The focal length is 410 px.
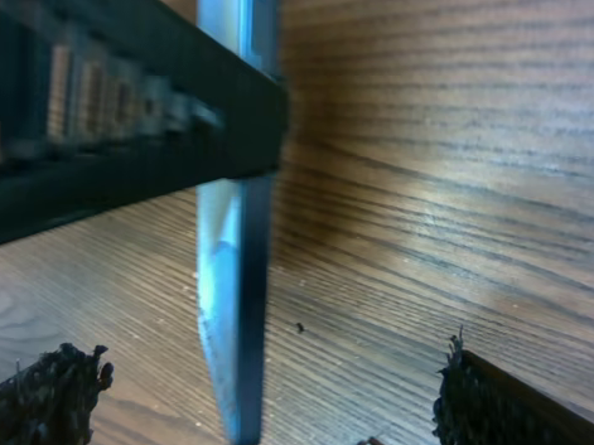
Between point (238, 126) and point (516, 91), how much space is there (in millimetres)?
119

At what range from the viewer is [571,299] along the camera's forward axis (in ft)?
0.466

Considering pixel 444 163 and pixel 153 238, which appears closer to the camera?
pixel 444 163

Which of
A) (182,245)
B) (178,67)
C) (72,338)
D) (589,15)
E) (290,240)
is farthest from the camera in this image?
(72,338)

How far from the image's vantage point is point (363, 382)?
0.573 ft

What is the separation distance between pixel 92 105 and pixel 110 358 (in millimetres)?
226

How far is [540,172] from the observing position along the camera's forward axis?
0.479 ft

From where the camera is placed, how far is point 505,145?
0.151 m

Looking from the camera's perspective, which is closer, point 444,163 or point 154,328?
point 444,163

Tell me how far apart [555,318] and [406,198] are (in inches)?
2.57

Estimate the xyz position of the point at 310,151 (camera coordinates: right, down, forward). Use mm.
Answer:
(6, -32, 187)

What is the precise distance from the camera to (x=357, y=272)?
17.6 centimetres

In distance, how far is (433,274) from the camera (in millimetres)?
162

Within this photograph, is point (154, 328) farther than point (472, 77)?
Yes

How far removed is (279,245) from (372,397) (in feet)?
0.253

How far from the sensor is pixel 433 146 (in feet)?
0.533

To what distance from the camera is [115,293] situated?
24.7 centimetres

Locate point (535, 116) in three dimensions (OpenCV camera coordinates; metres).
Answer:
(0.083, -0.037, 0.147)

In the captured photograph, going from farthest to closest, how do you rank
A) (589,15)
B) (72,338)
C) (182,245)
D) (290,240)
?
(72,338)
(182,245)
(290,240)
(589,15)

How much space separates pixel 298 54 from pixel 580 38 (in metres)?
0.108

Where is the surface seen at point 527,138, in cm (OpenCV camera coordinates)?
(8.1, -3.0, 14.8)

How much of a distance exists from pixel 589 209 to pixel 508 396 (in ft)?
0.315

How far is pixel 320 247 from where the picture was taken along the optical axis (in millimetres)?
184
